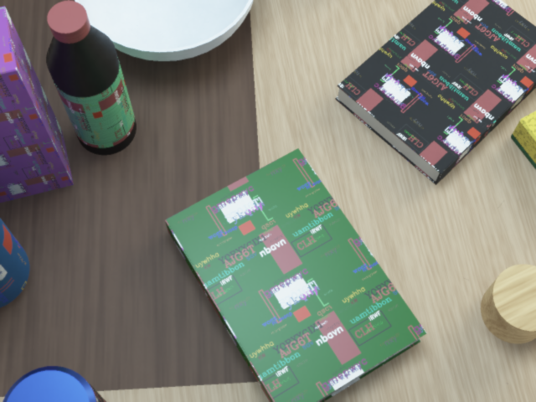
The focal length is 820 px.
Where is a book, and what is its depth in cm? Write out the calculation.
Pixel: (293, 282)
Endpoints: (222, 323), (361, 240)
Size in the image = √((361 − 222)² + (323 − 240)²) = 162 px
Actual size ≈ 13.8 cm
Distance from the camera = focal length × actual size ÷ size in the image = 820 × 13.8 ÷ 162 = 69.9 cm
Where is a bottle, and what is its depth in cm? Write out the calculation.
Pixel: (89, 80)
Endpoints: (57, 90), (119, 64)
Size in the image = √((119 − 57)² + (90 − 64)²) = 67 px
Actual size ≈ 5.6 cm
Distance from the camera = focal length × actual size ÷ size in the image = 820 × 5.6 ÷ 67 = 68.5 cm
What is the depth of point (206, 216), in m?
0.714
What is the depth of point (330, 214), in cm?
71.6
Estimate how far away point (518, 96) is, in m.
0.770
